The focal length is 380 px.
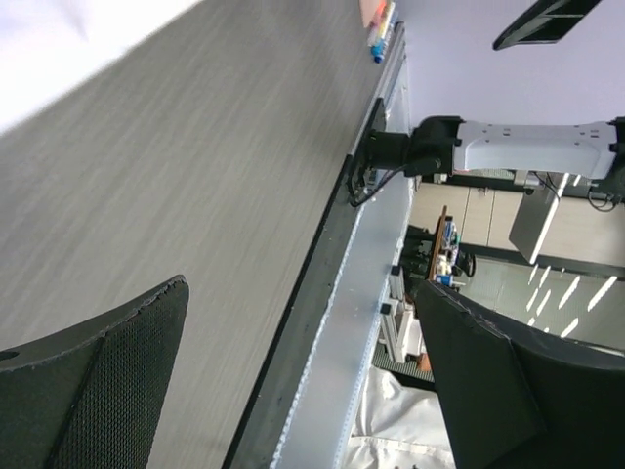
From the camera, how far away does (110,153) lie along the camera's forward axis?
8.21 inches

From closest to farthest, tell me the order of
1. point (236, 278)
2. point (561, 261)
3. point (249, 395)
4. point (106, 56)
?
point (106, 56), point (236, 278), point (249, 395), point (561, 261)

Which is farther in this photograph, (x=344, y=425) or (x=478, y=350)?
(x=344, y=425)

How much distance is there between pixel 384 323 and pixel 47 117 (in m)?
0.98

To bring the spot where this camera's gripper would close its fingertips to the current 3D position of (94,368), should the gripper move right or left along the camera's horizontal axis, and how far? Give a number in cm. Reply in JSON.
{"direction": "left", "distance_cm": 4.4}

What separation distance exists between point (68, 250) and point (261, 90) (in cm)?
21.1

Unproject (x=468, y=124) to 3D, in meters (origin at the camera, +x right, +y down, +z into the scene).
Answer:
(0.231, -0.167, 0.569)

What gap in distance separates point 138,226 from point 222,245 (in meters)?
0.09

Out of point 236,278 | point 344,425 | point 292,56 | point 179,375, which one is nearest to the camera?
point 179,375

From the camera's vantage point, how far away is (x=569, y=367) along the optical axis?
6.3 centimetres

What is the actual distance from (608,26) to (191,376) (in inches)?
33.40

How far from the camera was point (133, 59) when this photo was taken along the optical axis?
8.35 inches

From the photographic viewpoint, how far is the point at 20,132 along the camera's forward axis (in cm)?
16.5

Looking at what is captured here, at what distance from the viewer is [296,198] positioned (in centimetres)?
43.5

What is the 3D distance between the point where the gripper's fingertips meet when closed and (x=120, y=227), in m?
0.13

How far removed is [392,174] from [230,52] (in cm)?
38.9

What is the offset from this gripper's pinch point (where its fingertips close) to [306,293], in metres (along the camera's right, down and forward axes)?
(-0.006, 0.056, 0.353)

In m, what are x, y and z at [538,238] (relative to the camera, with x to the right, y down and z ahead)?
(0.663, 0.007, 1.120)

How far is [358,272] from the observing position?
2.414 feet

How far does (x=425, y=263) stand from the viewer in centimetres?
333.3

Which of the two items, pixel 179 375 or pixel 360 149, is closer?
pixel 179 375

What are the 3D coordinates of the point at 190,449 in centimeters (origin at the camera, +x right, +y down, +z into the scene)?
(-10.4, 18.0, 32.1)

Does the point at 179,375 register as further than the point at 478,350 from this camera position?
Yes

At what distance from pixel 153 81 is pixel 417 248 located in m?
3.40

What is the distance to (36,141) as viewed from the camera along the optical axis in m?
0.17

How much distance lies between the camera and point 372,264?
0.83 metres

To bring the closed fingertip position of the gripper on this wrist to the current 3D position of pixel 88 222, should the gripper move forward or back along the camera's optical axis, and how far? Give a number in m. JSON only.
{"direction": "forward", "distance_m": 0.053}
